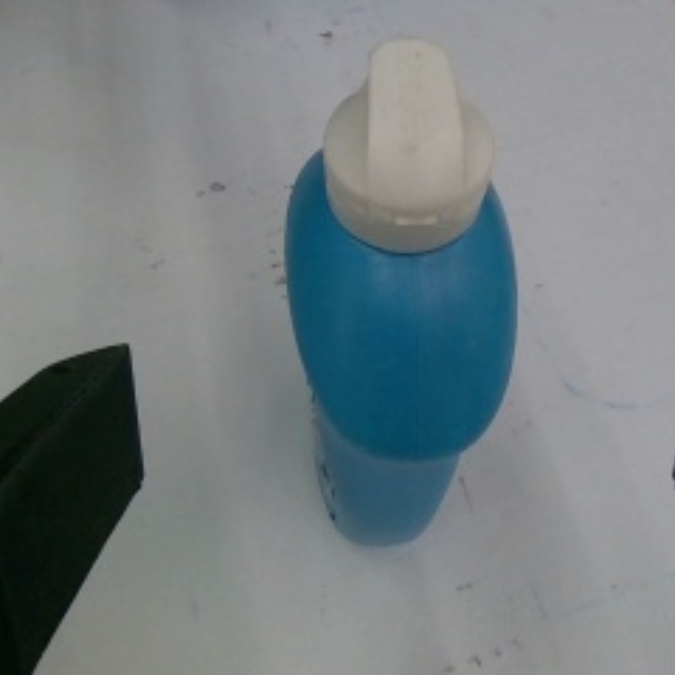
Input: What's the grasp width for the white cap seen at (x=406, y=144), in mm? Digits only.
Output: 31
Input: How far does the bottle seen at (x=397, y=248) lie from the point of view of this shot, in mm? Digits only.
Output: 120
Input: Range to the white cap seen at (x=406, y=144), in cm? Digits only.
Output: 10.7
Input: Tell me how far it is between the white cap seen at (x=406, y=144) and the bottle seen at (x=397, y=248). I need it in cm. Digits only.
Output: 2.1
